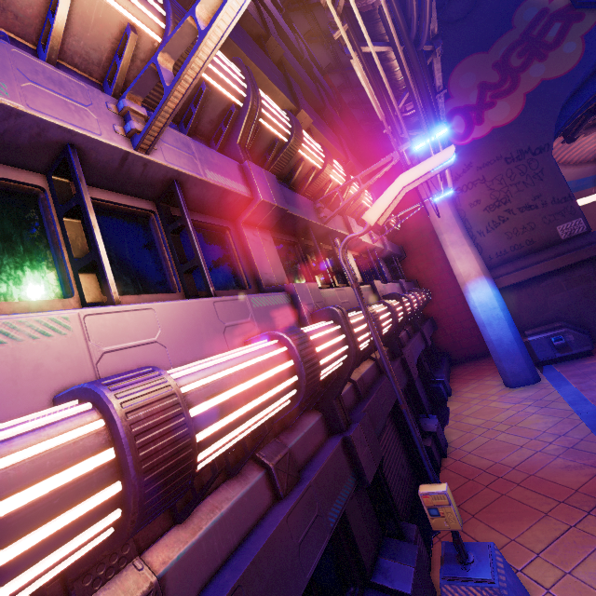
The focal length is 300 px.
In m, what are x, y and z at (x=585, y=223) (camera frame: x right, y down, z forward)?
(12.53, -3.27, 13.00)

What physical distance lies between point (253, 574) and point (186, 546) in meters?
0.61

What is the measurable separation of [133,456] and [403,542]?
18.0 ft

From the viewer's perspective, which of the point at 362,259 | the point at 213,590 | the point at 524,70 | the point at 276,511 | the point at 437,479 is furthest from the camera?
the point at 524,70

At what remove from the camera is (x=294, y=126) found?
21.2ft

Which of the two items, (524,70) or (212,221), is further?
(524,70)

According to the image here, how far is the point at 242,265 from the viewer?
4.99 meters

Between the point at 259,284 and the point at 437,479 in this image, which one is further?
the point at 259,284

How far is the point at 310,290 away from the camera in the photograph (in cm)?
516

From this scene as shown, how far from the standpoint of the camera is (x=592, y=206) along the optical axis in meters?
35.9

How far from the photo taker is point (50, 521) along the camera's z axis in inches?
49.4

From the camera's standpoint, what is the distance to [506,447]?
7.90 m

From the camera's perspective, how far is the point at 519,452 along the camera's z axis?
24.7ft

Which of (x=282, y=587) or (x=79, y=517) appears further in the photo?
(x=282, y=587)

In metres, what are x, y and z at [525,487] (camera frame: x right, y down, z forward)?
(4.82, 4.01, 6.30)

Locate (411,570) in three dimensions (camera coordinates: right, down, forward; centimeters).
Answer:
(171, 411, 450)

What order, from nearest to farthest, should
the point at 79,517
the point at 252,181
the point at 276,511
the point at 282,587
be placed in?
the point at 79,517 < the point at 282,587 < the point at 276,511 < the point at 252,181

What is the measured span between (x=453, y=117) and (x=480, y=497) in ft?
54.1

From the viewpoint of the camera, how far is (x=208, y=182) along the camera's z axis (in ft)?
13.5

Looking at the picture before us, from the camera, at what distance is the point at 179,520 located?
2.52 metres

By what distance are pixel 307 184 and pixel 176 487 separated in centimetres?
762

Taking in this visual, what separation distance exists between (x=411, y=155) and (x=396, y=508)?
47.9ft

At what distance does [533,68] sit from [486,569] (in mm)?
18856
